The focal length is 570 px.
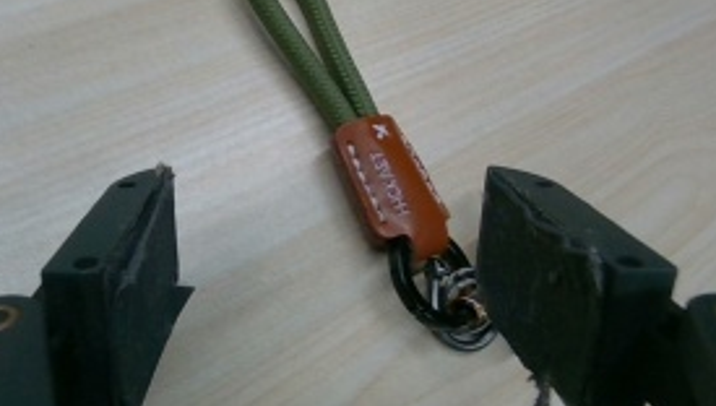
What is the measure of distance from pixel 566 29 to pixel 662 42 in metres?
0.05

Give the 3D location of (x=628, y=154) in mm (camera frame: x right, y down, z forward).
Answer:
(93, -17, 209)

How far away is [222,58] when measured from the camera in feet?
0.51

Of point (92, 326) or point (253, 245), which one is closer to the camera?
point (92, 326)

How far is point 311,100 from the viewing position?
163 mm

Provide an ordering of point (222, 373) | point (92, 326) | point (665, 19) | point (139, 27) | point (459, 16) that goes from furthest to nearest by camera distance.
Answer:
1. point (665, 19)
2. point (459, 16)
3. point (139, 27)
4. point (222, 373)
5. point (92, 326)

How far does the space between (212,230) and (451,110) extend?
8.8cm

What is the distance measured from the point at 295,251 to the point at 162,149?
0.140 ft

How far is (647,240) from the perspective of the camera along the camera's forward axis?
0.647ft

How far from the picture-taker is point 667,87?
0.23 meters

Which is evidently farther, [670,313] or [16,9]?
[16,9]

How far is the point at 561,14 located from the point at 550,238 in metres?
0.17

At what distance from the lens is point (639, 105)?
222mm

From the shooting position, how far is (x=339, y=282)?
147mm

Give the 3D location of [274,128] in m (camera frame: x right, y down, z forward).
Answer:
(-0.024, -0.021, 0.155)

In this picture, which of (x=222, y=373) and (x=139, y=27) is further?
(x=139, y=27)

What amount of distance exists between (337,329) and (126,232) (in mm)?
76

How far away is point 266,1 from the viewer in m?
0.16

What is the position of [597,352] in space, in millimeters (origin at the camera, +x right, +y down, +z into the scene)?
(29, 18, 75)

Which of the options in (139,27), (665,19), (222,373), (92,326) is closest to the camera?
(92,326)

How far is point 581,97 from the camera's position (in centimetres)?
21.1

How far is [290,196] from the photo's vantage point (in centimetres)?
15.0

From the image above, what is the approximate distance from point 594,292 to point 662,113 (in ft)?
0.59
